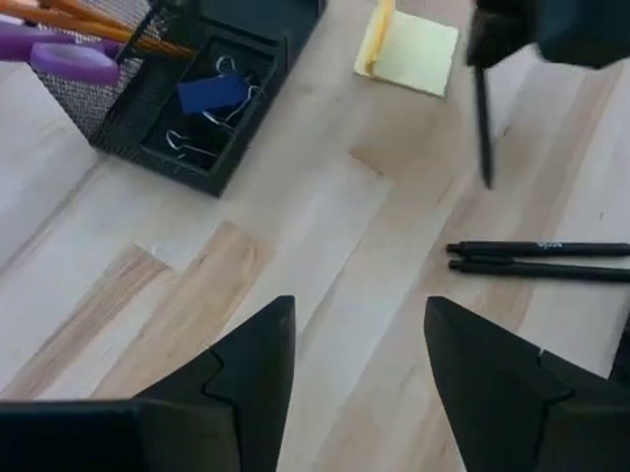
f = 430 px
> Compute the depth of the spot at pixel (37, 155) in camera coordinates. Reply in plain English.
Around 0.31 metres.
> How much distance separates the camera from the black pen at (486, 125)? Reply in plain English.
Roughly 0.34 metres from the viewpoint.
